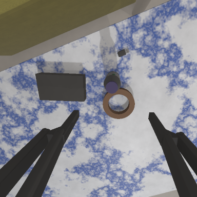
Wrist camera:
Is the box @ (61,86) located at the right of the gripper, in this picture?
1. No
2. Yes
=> 1.
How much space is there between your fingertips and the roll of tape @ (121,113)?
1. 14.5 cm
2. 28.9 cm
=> 2.
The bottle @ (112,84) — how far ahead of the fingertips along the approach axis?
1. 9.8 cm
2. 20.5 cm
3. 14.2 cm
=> 3.
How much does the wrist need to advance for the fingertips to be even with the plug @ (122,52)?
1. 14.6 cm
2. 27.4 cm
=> 2.
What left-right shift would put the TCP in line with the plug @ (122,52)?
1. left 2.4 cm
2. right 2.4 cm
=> 2.
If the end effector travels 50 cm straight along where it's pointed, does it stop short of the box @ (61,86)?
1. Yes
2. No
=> 2.
